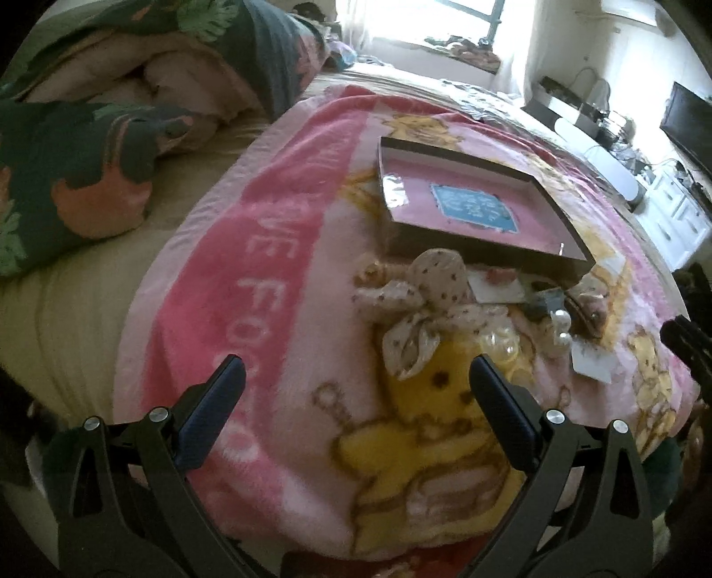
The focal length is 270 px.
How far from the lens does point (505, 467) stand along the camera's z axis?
5.96 inches

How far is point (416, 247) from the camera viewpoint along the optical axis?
25.8cm

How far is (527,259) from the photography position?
0.860 feet

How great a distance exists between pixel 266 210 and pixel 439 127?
50.9cm

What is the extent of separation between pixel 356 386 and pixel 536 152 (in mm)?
864

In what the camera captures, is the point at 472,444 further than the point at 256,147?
No

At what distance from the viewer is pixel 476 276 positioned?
0.824 feet

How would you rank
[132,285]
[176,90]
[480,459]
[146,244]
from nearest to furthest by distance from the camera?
[480,459] < [132,285] < [146,244] < [176,90]

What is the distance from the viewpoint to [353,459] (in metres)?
0.150

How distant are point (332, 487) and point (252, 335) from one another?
0.123 metres

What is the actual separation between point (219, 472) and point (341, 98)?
2.283 feet

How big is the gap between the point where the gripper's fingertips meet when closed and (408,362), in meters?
0.055

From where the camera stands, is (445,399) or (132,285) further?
(132,285)

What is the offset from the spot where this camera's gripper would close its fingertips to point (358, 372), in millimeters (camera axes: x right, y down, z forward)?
(2, 28, 54)

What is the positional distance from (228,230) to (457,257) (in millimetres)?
220

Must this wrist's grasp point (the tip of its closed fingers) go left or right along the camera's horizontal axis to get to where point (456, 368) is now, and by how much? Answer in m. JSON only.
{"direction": "right", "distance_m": 0.077}

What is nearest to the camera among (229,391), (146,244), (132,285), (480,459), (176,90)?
(229,391)

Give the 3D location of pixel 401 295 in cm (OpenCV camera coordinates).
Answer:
(3.3, 0.8, 19.5)

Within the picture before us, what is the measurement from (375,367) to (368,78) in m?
1.198

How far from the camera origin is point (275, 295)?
21.8 centimetres

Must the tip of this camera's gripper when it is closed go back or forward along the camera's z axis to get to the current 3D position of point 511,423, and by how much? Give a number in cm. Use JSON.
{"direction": "back", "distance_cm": 6.0}

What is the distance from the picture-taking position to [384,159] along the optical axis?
39.7 cm

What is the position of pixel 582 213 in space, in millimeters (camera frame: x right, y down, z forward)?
(520, -160, 454)

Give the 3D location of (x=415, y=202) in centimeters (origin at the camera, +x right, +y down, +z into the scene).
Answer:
(7.6, -10.3, 33.0)

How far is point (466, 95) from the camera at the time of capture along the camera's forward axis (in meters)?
1.077

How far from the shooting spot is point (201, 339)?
0.180 meters
